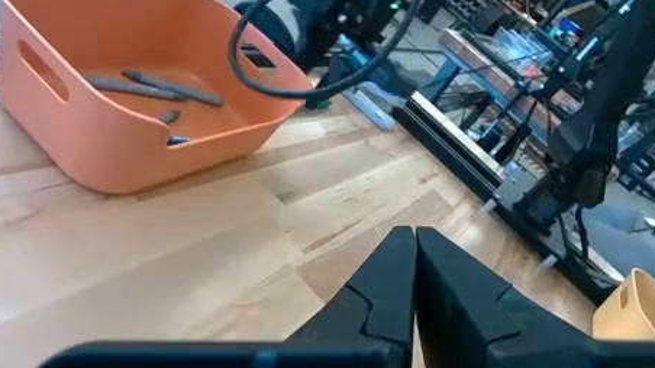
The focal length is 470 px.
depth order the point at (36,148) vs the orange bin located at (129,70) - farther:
orange bin located at (129,70)
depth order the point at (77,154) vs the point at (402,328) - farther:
point at (77,154)
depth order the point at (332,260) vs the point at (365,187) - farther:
point at (365,187)
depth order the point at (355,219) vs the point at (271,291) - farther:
point at (355,219)
